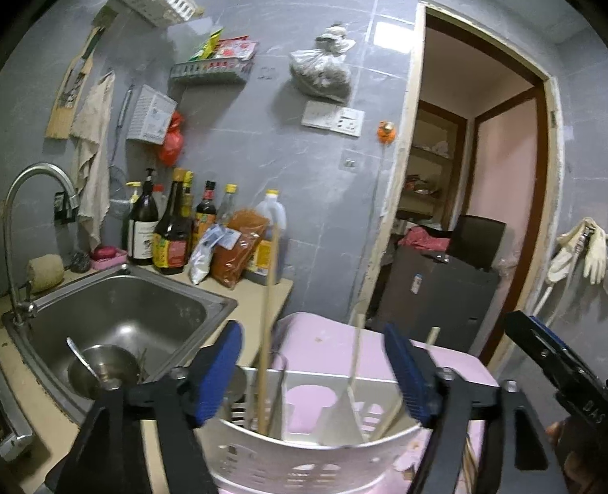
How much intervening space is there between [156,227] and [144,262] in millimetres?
107

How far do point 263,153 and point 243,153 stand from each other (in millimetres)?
63

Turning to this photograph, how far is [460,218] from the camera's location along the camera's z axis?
1460 millimetres

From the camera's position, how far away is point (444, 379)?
0.066 meters

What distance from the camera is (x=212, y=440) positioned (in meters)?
0.125

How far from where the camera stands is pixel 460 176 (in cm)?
168.3

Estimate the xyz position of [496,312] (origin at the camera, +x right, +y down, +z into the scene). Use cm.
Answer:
(104.3, 33.7, 98.6)

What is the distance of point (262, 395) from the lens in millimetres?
158

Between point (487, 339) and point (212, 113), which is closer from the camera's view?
point (212, 113)

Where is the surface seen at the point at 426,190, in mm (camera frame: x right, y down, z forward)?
(1034, -489, 1855)

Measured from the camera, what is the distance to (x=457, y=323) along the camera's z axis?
1.082 m

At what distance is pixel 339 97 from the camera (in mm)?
613

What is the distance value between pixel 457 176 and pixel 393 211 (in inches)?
59.29

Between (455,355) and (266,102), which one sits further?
(266,102)

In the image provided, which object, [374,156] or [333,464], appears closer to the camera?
[333,464]

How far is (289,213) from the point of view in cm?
71.6

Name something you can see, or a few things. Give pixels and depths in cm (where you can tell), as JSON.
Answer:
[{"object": "steel sink", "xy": [122, 311], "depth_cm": 48.4}, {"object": "white perforated utensil holder", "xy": [309, 466], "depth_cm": 11.7}, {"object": "open doorway", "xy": [477, 215]}, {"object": "tap", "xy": [8, 223]}]

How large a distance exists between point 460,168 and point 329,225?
5.538ft
